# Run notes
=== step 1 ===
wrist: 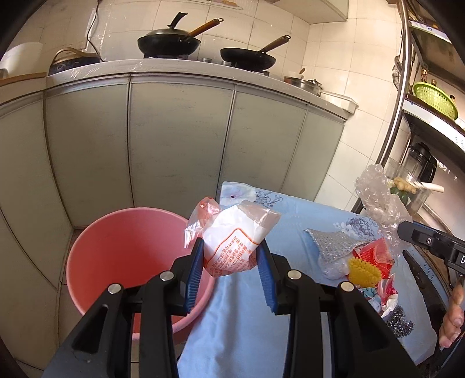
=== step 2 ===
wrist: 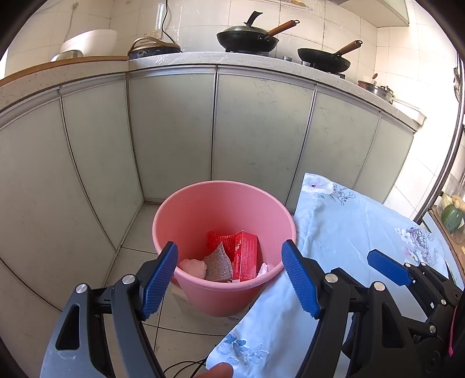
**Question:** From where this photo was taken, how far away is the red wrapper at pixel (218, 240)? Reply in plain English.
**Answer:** About 389 millimeters from the camera.

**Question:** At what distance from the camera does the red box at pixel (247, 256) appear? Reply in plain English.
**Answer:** Depth: 346 millimeters.

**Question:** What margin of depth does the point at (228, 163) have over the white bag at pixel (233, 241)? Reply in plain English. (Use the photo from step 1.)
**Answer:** 688 millimeters farther.

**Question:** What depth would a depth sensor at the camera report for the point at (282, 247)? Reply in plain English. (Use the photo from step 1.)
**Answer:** The depth is 295 millimeters.

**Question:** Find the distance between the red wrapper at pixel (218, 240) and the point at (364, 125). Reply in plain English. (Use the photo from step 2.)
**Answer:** About 832 millimeters apart.

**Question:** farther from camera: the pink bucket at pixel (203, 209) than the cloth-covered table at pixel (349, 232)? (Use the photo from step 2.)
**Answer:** Yes

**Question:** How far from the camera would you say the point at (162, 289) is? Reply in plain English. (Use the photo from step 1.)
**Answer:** 68 millimeters or so.

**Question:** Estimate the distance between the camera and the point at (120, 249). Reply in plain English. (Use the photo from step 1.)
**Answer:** Roughly 287 millimeters.

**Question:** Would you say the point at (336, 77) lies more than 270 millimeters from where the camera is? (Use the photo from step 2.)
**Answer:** Yes

